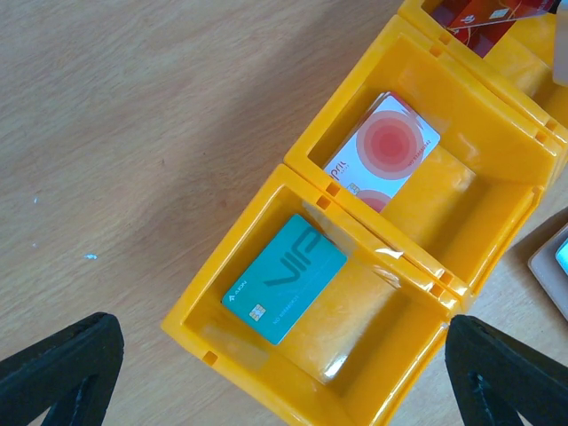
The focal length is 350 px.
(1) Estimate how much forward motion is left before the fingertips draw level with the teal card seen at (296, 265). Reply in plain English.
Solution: The forward offset of the teal card seen at (296, 265) from the gripper's fingertips along the gripper's pointing direction is 15 centimetres.
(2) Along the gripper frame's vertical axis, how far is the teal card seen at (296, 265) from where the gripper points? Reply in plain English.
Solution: The TCP, moving up or down in the gripper's own frame to center on the teal card seen at (296, 265), needs to go 8 centimetres down.
